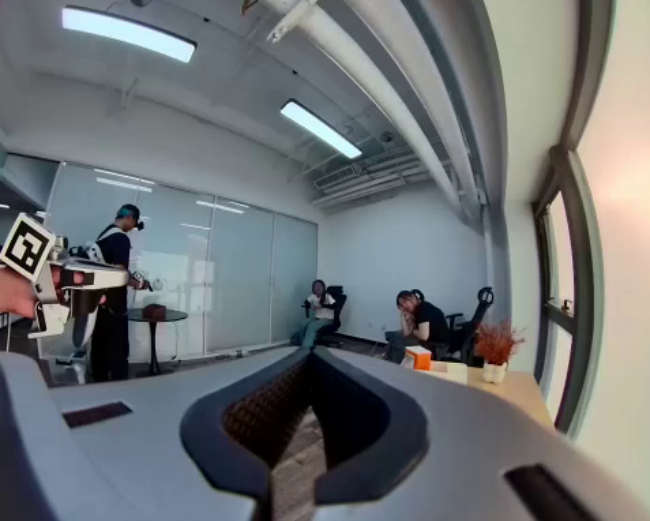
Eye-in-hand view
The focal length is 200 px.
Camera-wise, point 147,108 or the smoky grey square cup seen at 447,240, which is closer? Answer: No smoky grey square cup visible
Give a pixel on any holder, and its distance along the optical axis in cm. Answer: 455,370, 76 centimetres
